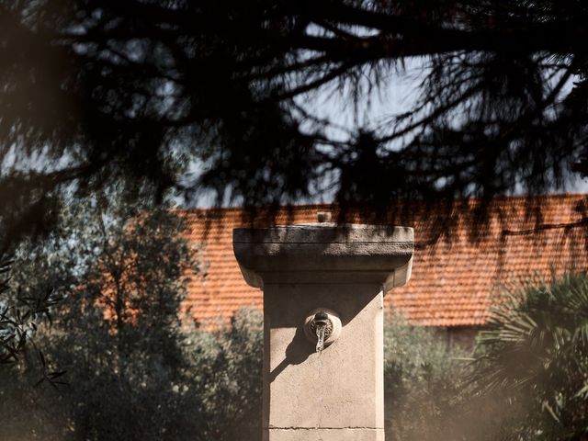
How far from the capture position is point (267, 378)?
9594 mm

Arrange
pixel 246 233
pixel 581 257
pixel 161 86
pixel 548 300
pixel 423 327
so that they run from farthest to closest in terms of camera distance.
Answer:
pixel 423 327, pixel 548 300, pixel 246 233, pixel 581 257, pixel 161 86

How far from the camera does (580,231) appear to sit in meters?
6.87

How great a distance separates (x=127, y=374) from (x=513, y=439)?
3.47 meters

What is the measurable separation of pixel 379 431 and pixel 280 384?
58 cm

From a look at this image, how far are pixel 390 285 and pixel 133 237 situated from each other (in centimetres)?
812

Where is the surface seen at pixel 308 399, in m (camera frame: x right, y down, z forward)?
(0.07, 0.93, 9.45)

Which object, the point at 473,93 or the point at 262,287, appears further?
the point at 262,287

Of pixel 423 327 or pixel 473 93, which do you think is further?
pixel 423 327

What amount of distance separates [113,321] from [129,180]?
1182cm

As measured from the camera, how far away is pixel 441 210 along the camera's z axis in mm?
6129

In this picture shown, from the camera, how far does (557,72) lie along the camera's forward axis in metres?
5.96

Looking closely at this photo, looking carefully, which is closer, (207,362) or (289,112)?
(289,112)

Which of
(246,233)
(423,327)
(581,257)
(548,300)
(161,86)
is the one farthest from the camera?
(423,327)

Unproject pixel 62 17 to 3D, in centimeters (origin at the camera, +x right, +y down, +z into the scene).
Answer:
(-68, -60, 539)

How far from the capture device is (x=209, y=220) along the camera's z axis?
5.93 meters

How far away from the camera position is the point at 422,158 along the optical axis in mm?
6039

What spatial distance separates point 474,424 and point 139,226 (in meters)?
3.79

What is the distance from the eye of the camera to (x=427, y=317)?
2294 centimetres

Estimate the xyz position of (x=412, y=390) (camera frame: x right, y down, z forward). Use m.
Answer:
(1.22, 1.75, 18.78)

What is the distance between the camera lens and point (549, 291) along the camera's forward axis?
661 inches

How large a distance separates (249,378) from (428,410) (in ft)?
6.13

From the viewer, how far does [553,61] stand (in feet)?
19.2
